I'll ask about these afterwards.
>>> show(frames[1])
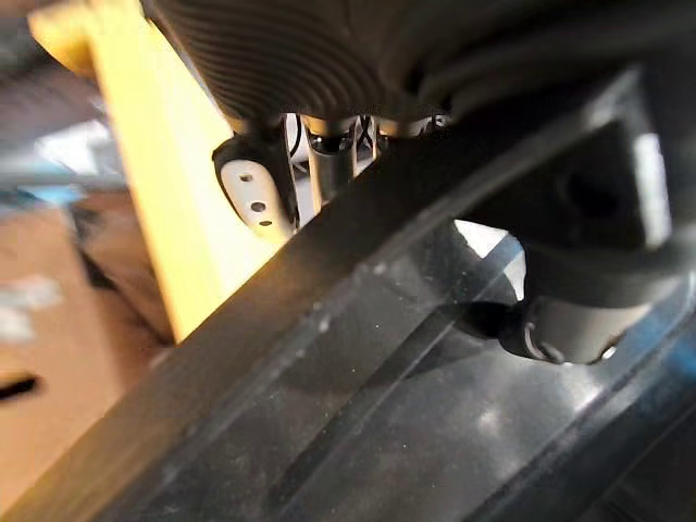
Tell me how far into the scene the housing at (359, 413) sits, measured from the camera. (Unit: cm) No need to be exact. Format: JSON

{"value_cm": 9}

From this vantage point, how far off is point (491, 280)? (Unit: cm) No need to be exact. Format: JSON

{"value_cm": 9}

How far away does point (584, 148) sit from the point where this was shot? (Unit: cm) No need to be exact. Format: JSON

{"value_cm": 5}

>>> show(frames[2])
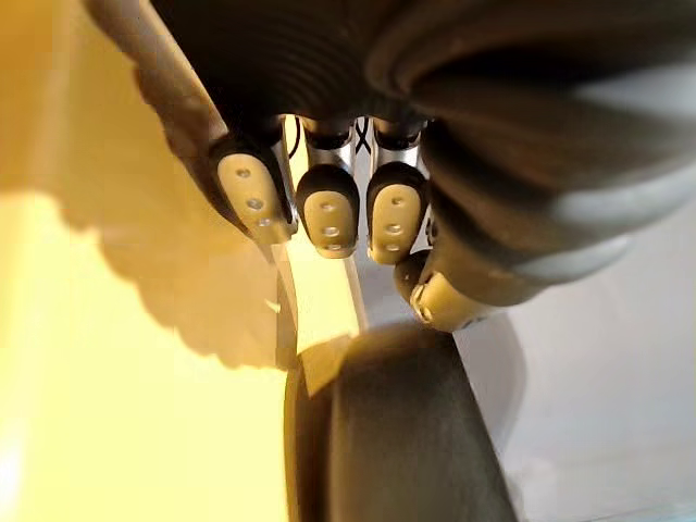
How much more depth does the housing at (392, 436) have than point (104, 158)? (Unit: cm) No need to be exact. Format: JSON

{"value_cm": 4}

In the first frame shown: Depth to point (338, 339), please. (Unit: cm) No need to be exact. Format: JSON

{"value_cm": 8}

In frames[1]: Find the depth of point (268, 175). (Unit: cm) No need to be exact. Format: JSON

{"value_cm": 10}

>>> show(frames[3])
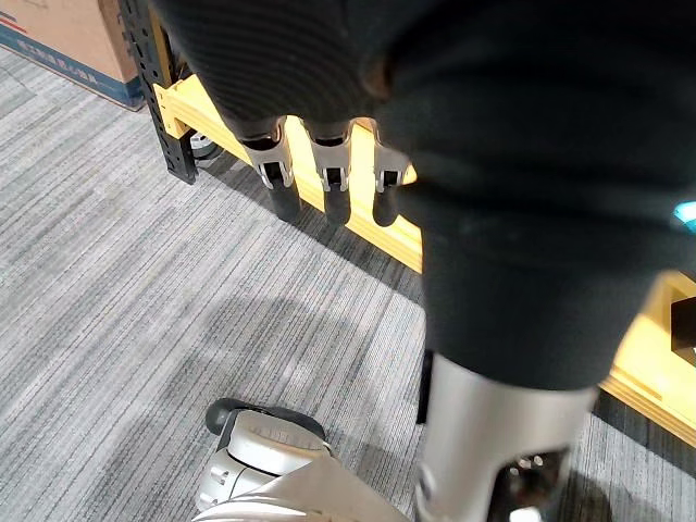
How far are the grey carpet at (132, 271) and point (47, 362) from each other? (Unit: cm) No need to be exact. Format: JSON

{"value_cm": 18}

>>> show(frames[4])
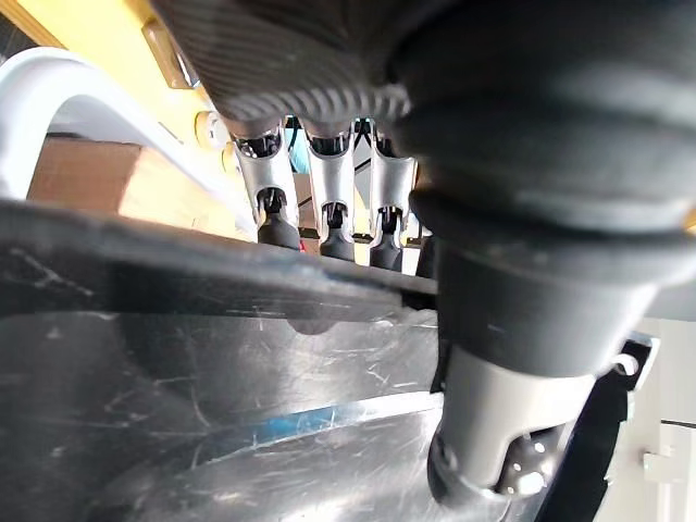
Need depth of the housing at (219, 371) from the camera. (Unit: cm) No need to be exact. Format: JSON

{"value_cm": 9}

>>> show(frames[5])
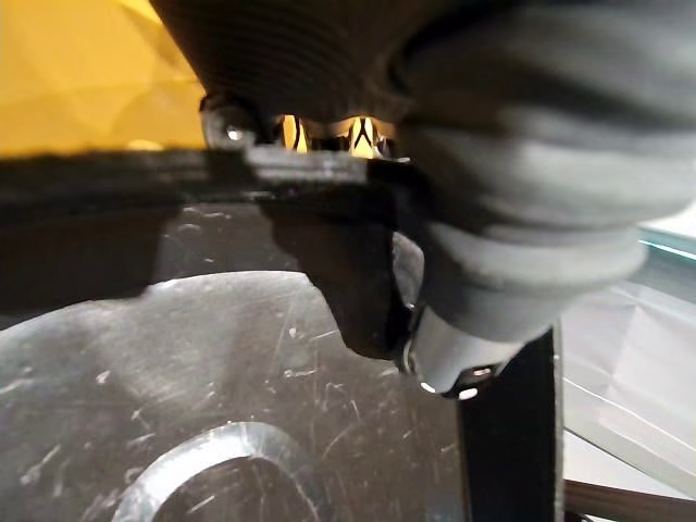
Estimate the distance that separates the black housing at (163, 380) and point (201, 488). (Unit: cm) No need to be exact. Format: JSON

{"value_cm": 3}

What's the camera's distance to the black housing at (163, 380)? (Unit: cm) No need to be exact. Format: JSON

{"value_cm": 9}

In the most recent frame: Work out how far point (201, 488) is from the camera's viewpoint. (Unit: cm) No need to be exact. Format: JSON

{"value_cm": 9}

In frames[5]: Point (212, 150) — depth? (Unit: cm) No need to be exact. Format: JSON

{"value_cm": 6}

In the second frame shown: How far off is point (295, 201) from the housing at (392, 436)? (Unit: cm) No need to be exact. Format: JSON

{"value_cm": 9}

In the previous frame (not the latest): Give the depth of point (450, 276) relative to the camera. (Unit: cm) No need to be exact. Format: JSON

{"value_cm": 6}

